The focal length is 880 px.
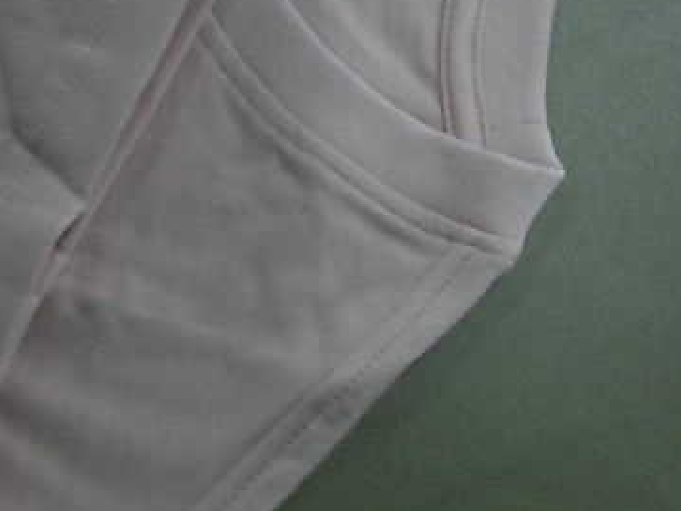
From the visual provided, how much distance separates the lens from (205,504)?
171 mm

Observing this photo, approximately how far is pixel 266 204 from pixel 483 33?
0.202ft

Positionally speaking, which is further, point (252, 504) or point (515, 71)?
point (515, 71)

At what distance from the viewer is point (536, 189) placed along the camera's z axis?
0.189 metres

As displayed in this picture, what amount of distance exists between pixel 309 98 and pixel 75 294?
0.202ft

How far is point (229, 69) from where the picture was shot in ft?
0.618

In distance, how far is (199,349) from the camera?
6.97 inches

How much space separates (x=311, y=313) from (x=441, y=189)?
3.8 cm

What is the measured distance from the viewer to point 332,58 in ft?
0.624

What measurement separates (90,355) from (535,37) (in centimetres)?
11.6

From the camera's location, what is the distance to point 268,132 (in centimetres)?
18.7

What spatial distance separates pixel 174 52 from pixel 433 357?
8.2 centimetres

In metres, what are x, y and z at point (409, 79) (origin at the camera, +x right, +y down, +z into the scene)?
(0.015, -0.038, 0.192)

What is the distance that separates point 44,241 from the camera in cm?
17.7

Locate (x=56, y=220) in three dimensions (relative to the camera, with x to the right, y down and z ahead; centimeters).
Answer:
(-5.5, -0.7, 17.8)

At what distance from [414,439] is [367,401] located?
0.49 inches

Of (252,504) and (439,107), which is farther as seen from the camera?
(439,107)

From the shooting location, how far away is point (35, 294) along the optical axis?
0.175 meters

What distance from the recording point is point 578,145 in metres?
0.192

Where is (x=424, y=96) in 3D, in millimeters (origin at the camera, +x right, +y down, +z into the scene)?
(18, -34, 192)
